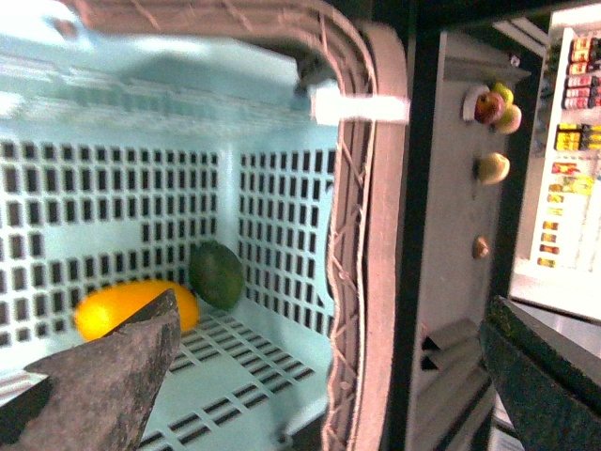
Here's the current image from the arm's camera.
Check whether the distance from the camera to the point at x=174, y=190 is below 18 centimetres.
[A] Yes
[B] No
B
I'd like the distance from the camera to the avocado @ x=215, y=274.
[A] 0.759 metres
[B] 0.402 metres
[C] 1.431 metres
B
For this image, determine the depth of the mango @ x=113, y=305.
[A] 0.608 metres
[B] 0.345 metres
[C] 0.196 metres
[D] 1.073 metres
B
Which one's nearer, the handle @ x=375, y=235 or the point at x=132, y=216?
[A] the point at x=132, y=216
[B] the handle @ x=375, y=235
B
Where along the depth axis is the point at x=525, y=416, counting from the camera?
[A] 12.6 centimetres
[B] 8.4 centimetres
B
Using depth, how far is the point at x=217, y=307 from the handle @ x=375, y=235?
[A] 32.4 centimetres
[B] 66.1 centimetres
A
